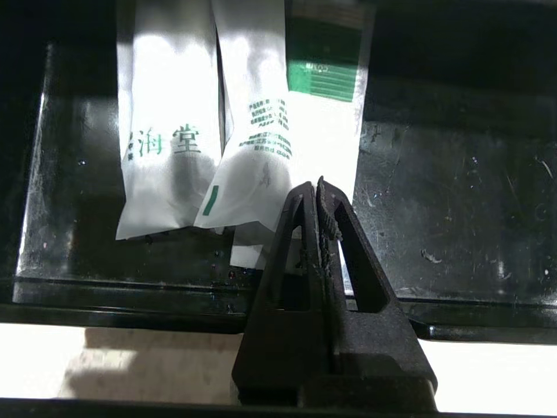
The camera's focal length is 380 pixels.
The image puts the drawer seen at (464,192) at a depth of 17.4 centimeters.
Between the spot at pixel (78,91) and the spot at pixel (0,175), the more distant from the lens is the spot at pixel (78,91).
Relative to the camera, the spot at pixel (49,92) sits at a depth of 16.2 centimeters.
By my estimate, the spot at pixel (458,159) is 17.7 centimeters from the camera.
